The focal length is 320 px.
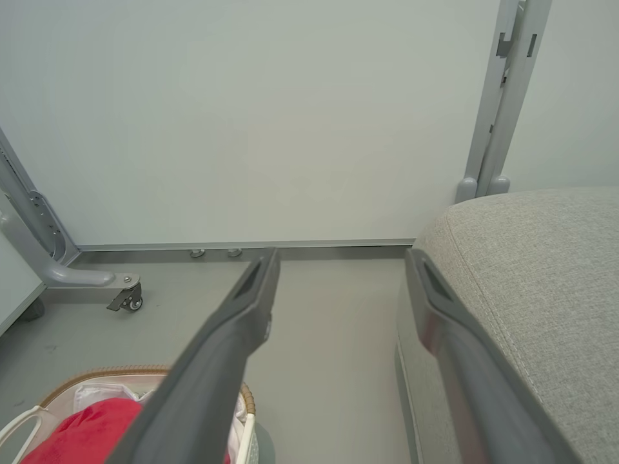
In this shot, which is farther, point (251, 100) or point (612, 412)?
point (251, 100)

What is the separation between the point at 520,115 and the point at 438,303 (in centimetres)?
64.5

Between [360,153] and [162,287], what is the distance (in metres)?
0.571

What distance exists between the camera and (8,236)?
0.636 m

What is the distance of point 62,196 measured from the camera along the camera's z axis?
742mm

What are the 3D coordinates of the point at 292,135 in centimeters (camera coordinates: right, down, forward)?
(-3.2, -18.7, 61.9)

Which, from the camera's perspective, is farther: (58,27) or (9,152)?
(9,152)

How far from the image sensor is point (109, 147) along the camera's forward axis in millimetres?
663

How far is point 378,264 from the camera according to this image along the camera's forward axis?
786mm

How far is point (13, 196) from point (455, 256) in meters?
0.871

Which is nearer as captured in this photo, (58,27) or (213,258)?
(58,27)

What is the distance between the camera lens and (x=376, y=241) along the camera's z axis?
0.752 meters

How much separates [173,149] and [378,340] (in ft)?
1.831

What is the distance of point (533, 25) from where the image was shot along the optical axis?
0.478m

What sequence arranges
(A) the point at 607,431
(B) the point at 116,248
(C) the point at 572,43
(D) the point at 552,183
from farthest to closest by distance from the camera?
1. (B) the point at 116,248
2. (D) the point at 552,183
3. (C) the point at 572,43
4. (A) the point at 607,431

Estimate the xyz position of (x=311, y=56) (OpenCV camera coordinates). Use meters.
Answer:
(0.004, -0.299, 0.537)

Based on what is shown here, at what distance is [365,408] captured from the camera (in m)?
0.515

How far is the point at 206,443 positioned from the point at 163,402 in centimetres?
1.1

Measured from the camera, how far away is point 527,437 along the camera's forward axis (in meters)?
0.051

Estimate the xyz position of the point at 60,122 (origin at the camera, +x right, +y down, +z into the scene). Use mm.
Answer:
(-489, -215, 638)

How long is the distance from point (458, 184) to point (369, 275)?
288mm

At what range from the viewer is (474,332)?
0.072 meters

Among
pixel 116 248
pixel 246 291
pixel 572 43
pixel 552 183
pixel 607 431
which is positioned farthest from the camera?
pixel 116 248
